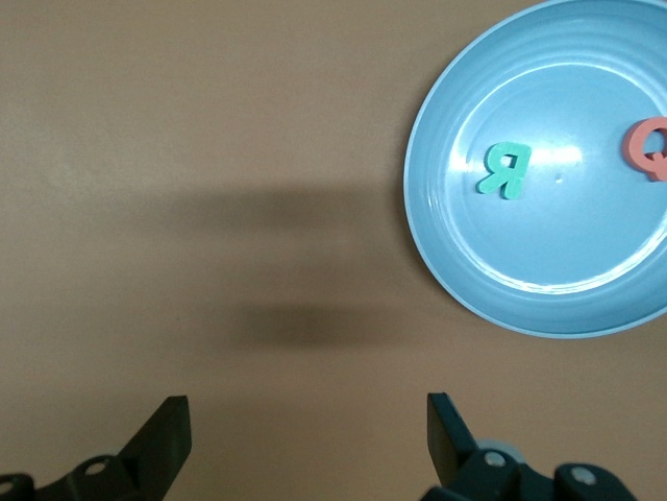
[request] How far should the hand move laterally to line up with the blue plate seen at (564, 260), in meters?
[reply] 0.160 meters right to line up with the blue plate seen at (564, 260).
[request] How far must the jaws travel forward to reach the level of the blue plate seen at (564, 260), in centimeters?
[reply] About 9.9 centimeters along the axis.
